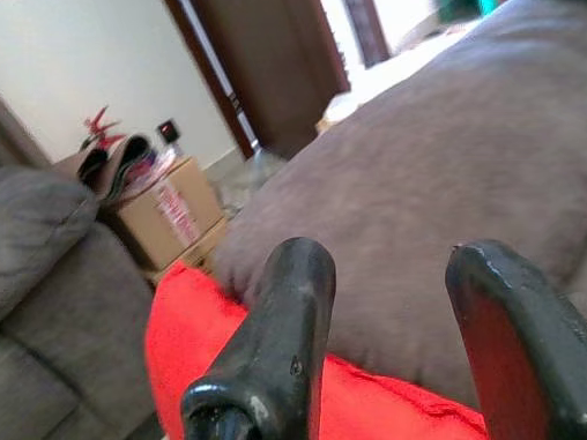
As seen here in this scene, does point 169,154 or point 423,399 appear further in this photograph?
point 169,154

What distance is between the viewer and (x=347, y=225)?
13.39 inches

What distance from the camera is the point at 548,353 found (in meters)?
0.061

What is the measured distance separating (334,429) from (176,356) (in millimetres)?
170

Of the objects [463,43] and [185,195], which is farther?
[185,195]

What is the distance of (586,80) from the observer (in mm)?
451

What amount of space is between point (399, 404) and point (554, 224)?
0.627 feet

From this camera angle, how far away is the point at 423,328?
0.295m

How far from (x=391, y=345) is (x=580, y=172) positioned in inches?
9.19

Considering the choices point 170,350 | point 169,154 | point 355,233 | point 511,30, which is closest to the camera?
point 355,233

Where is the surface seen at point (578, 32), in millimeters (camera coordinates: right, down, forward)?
(324, -213, 515)

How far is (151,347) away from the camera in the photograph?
1.460 feet

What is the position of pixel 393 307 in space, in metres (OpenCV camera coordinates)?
(0.065, 0.058, 0.301)

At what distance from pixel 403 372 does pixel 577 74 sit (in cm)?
36.4

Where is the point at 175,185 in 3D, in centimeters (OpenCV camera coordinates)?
(-27.2, -7.9, 108.7)

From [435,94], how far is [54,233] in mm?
629

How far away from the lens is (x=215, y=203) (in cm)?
115.9

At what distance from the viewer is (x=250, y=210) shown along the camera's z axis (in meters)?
0.413

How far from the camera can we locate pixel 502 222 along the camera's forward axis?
1.089 ft

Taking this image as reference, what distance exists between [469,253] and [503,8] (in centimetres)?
69.5

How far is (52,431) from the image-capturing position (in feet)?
2.690

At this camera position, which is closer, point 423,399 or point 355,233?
point 423,399

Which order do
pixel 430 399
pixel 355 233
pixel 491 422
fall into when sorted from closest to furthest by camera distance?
pixel 491 422 → pixel 430 399 → pixel 355 233
